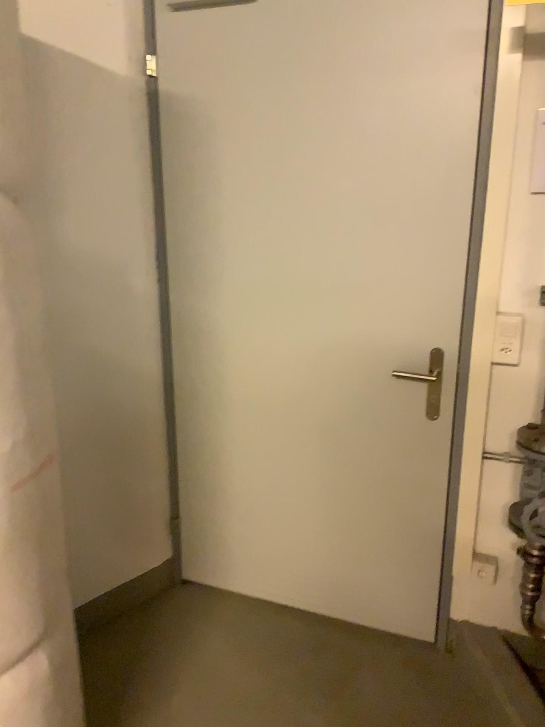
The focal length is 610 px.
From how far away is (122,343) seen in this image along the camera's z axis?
2.06 m

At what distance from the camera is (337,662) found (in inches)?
79.6

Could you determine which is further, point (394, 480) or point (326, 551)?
point (326, 551)

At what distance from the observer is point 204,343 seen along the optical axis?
212 cm

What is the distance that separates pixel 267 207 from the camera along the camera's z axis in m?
1.91

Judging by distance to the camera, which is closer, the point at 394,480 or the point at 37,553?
the point at 37,553

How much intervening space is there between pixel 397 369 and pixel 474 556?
2.18ft

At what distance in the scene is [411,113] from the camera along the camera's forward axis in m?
1.68

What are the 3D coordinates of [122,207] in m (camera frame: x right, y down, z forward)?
(-0.48, -0.48, 1.96)

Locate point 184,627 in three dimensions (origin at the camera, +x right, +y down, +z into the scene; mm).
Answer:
(-314, 983, 2189)

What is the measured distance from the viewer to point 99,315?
1.97 meters

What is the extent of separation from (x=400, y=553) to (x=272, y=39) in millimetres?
1673

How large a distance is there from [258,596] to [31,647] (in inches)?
46.7

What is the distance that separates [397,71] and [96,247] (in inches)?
40.7

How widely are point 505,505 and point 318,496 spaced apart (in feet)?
1.99

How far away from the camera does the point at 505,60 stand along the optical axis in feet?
5.08

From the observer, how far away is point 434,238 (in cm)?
175

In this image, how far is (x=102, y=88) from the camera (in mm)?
1832

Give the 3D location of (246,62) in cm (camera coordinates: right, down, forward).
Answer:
(-7, -88, 182)

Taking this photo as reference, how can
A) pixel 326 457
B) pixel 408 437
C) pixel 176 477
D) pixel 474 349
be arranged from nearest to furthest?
pixel 474 349 → pixel 408 437 → pixel 326 457 → pixel 176 477

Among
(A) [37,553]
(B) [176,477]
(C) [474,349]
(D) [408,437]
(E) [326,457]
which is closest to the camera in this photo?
(A) [37,553]

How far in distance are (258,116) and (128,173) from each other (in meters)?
0.46

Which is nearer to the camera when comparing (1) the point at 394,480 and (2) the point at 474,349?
(2) the point at 474,349
